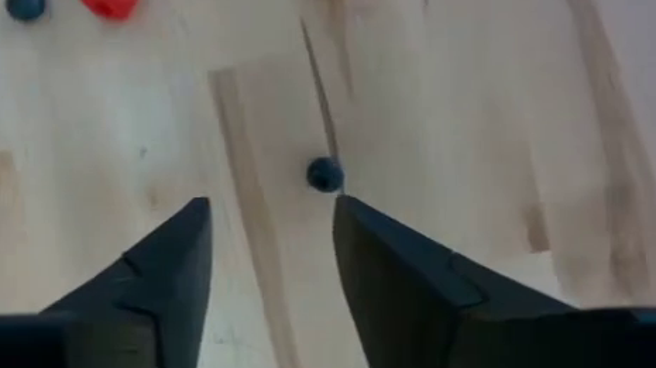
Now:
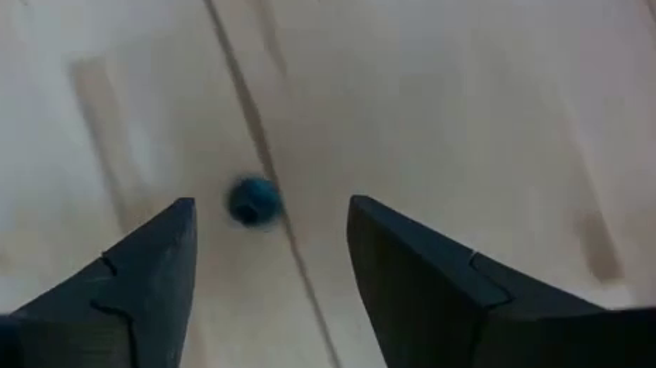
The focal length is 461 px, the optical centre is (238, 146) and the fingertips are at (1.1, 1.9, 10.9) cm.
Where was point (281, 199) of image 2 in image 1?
[342, 176]
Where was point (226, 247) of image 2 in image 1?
[305, 204]
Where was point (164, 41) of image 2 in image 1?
[274, 63]
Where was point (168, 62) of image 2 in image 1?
[276, 78]
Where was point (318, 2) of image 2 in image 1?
[378, 48]
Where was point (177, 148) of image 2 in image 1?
[276, 135]
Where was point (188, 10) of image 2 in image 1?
[292, 45]
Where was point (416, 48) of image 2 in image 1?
[437, 85]
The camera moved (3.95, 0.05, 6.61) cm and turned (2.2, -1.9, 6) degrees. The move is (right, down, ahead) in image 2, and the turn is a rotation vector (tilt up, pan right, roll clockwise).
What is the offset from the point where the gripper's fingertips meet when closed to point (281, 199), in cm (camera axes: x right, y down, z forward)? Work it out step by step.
In image 1: (342, 176)
Lens distortion: small
With the camera's turn undone = (342, 176) rotated by (-2.2, 1.9, -6) degrees = (362, 182)
Parallax in x = 362 − 281 = 81 px
Pixels from centre = 362 − 238 = 124 px
Depth = (focal length × move right − pixels from centre × move ahead) ÷ parallax = (461 × 3.95 − 124 × 6.61) ÷ 81 = (1820.95 − 819.64) ÷ 81 = 1001.31 ÷ 81 = 12.4 cm
Right of the camera = (x − centre x) × depth ÷ focal length = (281 − 238) × 12.4 ÷ 461 = 1.2 cm
Down from the camera = (y − centre y) × depth ÷ focal length = (199 − 146) × 12.4 ÷ 461 = 1.4 cm
From the fingertips = (right, down, depth) − fingertips = (1.2, 1.4, 12.4) − (1.1, 1.9, 10.9) = (0.1, -0.5, 1.5) cm
Would closing now pinch that exact spot? maybe
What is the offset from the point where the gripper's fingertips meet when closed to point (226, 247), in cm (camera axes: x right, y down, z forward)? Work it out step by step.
In image 1: (305, 204)
Lens distortion: small
With the camera's turn undone = (305, 204) rotated by (-2.2, 1.9, -6) degrees = (328, 214)
Parallax in x = 328 − 226 = 102 px
Pixels from centre = 328 − 238 = 90 px
Depth = (focal length × move right − pixels from centre × move ahead) ÷ parallax = (461 × 3.95 − 90 × 6.61) ÷ 102 = (1820.95 − 594.9) ÷ 102 = 1226.05 ÷ 102 = 12.0 cm
Right of the camera = (x − centre x) × depth ÷ focal length = (226 − 238) × 12.0 ÷ 461 = -0.3 cm
Down from the camera = (y − centre y) × depth ÷ focal length = (247 − 146) × 12.0 ÷ 461 = 2.6 cm
From the fingertips = (right, down, depth) − fingertips = (-0.3, 2.6, 12.0) − (1.1, 1.9, 10.9) = (-1.4, 0.7, 1.1) cm
Would closing now pinch that exact spot? maybe
